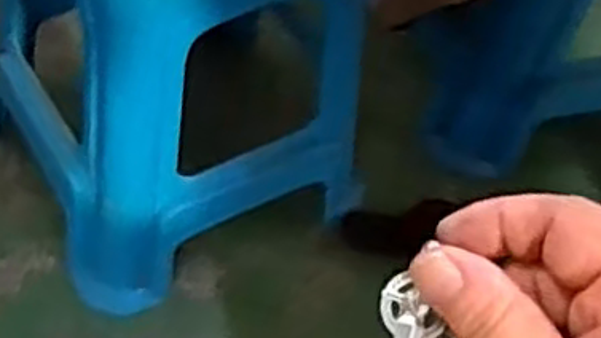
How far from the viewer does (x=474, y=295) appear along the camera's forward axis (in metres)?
0.27

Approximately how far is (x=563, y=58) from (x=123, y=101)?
576 mm

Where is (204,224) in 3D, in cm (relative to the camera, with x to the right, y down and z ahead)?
(-11.3, 6.4, 111.7)

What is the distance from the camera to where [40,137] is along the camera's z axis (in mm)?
1087

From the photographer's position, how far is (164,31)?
0.89m

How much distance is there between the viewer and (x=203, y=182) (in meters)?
1.07

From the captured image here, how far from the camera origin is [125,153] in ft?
3.17

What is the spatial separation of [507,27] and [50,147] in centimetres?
60.1

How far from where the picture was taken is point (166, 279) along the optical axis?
114.7cm

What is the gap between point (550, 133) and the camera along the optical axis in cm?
137.0

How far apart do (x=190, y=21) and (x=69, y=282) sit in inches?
17.32

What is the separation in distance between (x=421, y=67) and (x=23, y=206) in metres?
0.58

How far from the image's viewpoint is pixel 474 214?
0.949ft

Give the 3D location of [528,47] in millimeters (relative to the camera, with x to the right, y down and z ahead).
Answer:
(281, -153, 1248)

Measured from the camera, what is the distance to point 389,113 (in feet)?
4.67

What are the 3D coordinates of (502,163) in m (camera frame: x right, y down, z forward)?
(0.264, -0.008, 1.319)
